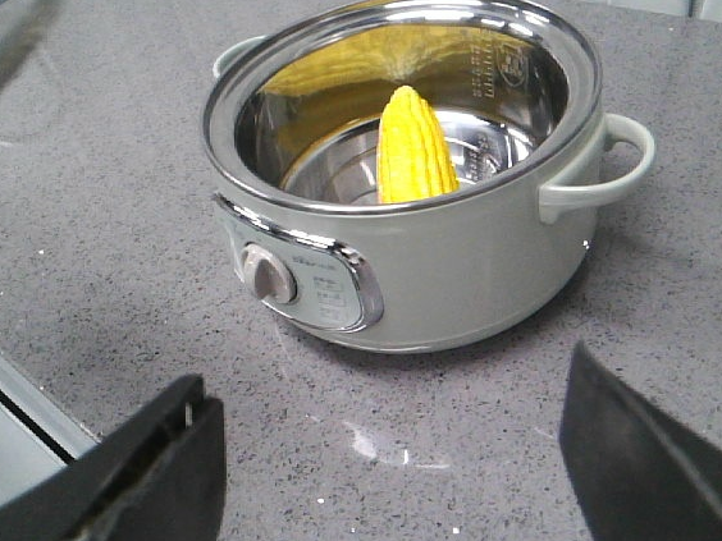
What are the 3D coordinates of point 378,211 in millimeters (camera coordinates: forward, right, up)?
(301, 8, 28)

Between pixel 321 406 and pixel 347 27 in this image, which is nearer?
pixel 321 406

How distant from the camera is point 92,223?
557mm

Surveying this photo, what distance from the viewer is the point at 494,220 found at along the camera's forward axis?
0.31 meters

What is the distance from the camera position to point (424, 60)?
17.98 inches

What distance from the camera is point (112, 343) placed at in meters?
0.46

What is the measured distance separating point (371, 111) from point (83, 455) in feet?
1.37

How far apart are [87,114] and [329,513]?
0.54 metres

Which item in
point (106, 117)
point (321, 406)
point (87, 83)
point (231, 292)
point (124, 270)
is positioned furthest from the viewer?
point (87, 83)

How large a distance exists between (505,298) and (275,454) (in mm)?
160

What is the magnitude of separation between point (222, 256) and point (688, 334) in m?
0.33

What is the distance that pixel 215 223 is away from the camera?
52.8 centimetres

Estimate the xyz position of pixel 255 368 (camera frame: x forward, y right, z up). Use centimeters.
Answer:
(41.9, -6.9, -6.4)

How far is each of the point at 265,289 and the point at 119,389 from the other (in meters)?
0.14

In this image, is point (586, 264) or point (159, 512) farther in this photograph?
point (586, 264)

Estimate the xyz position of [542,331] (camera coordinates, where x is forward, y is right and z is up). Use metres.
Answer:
(0.399, 0.115, -0.039)

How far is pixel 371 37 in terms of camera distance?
452 mm

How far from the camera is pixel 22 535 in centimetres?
7.0

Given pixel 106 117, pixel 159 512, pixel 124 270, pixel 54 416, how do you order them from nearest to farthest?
pixel 159 512 → pixel 54 416 → pixel 124 270 → pixel 106 117

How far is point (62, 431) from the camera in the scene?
41.2cm

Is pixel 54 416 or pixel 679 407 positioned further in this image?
pixel 54 416

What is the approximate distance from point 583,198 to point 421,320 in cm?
10.8

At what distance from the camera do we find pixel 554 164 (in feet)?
1.01
